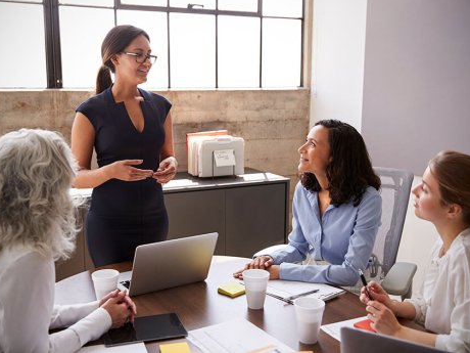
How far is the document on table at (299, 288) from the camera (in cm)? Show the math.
Opposite edges: (267, 286), (344, 292)
Actual size ≈ 26.6 cm
Size in the image = √((344 − 267)² + (292 − 286)²) = 77 px
Focal length ≈ 510 px
Distance = focal length × actual size ÷ size in the image = 510 × 26.6 ÷ 77 = 176.2 cm
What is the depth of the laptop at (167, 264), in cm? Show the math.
Opposite edges: (130, 295), (217, 233)
Actual size ≈ 36.3 cm
Size in the image = √((217 − 130)² + (295 − 233)²) = 107 px
Distance = focal length × actual size ÷ size in the image = 510 × 36.3 ÷ 107 = 173.0 cm
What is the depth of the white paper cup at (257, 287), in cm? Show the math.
Opposite edges: (255, 269), (255, 309)
Actual size ≈ 12.8 cm
Size in the image = 309 − 269 = 40 px
Distance = focal length × actual size ÷ size in the image = 510 × 12.8 ÷ 40 = 163.2 cm
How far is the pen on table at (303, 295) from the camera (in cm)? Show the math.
Opposite edges: (288, 299), (318, 289)
Actual size ≈ 10.9 cm
Size in the image = √((318 − 288)² + (299 − 289)²) = 32 px
Distance = focal length × actual size ÷ size in the image = 510 × 10.9 ÷ 32 = 173.7 cm
